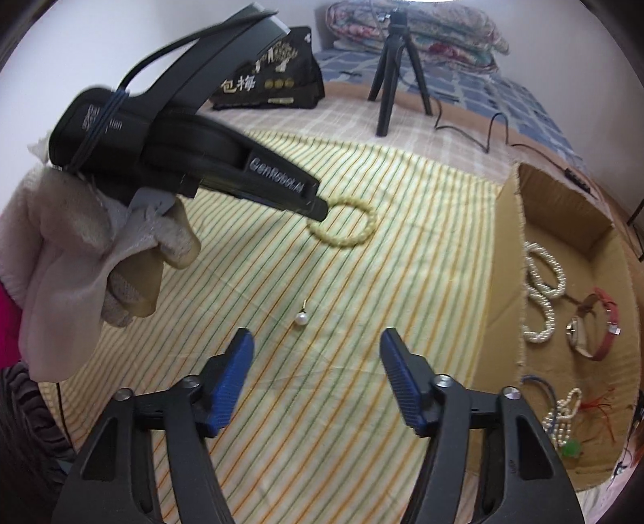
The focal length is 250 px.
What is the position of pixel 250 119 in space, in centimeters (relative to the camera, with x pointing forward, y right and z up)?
(35.7, -11.8, 23.9)

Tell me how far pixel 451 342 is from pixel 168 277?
0.241 metres

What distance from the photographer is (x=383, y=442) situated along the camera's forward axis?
0.122m

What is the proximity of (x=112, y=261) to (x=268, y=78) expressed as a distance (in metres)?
0.405

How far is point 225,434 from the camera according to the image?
0.423 feet

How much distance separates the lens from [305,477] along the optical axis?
0.112m

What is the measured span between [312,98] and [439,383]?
42.7cm

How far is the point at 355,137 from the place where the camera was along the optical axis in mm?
298

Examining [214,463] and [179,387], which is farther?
[214,463]

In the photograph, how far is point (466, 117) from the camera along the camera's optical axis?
1.138 ft

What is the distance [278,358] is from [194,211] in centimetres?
18.2

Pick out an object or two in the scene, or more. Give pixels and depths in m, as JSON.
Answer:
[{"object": "pearl earring", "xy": [301, 318], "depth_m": 0.168}]

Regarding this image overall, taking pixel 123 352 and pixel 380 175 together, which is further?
pixel 380 175

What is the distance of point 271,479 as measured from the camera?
11.2 cm

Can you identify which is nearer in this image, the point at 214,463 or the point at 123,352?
the point at 214,463

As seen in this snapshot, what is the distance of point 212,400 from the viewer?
6.7 cm

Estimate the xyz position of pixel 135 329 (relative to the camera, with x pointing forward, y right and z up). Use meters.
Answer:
(0.172, -0.168, -0.060)

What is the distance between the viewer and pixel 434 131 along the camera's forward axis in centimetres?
30.9
